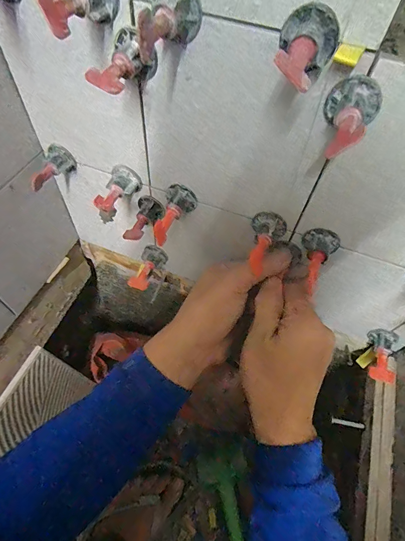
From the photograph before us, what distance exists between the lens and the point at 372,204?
0.804 ft

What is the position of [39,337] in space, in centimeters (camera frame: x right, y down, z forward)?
(-23.5, 9.7, 45.1)

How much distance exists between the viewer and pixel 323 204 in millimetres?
263

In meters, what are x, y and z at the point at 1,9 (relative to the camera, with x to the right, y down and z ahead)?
(-0.142, -0.185, 0.221)

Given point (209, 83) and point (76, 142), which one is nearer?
point (209, 83)

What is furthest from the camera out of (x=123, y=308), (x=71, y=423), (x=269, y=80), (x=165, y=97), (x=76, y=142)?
(x=123, y=308)

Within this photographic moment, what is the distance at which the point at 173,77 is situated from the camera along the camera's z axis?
220 mm

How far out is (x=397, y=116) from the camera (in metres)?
0.191

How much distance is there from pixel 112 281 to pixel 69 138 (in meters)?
0.303

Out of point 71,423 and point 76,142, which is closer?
point 71,423

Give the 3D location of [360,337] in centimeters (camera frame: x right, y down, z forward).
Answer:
(20.1, 8.6, 39.8)

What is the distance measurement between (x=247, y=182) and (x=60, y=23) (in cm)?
16.7

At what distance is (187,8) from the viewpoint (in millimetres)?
183

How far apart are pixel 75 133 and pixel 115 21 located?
12.5 centimetres

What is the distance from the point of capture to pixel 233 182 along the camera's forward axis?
28.0 centimetres

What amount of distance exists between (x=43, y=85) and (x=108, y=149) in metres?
0.073

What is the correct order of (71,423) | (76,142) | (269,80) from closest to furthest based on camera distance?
(269,80), (71,423), (76,142)

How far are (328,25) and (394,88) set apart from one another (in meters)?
0.052

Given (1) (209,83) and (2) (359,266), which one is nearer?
(1) (209,83)

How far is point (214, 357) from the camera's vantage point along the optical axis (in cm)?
28.5

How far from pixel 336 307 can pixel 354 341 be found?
0.075m

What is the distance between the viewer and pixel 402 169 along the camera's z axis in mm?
215

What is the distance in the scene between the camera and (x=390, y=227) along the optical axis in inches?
9.99
